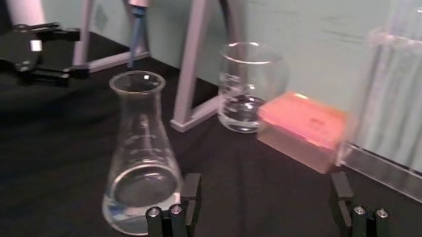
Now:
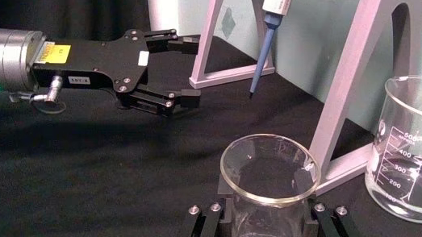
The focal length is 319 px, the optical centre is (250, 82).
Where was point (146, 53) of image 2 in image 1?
[37, 41]
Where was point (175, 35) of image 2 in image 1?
[58, 27]
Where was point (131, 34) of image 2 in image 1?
[19, 28]
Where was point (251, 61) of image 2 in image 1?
[126, 49]
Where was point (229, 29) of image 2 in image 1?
[102, 23]
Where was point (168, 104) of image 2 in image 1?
[64, 76]
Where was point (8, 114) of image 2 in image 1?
out of view
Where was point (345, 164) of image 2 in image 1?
[204, 108]
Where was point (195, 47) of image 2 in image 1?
[78, 35]
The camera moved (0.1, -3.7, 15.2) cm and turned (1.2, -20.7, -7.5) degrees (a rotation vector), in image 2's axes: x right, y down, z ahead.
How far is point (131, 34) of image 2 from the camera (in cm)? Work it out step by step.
Match in image 1: (19, 28)
Lens distortion: small
Corrected for the turn = (19, 28) rotated by (-1.2, 20.7, 7.5) degrees = (170, 25)
Shift in x = 170 − 131 = 39 px
Pixels from centre = 170 − 250 = -80 px
Depth = (focal length × move right − pixels from centre × move ahead) / shift = (319 × 0.1 − (-80) × 15.2) / 39 = (31.9 − (-1216)) / 39 = 1247.9 / 39 = 32.0 cm
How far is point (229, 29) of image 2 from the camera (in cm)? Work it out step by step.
Match in image 1: (102, 23)
Lens distortion: small
Corrected for the turn = (102, 23) rotated by (-1.2, 20.7, 7.5) degrees = (234, 25)
Shift in x = 234 − 229 = 5 px, too small to triangulate
Depth by eye ≈ 76.1 cm
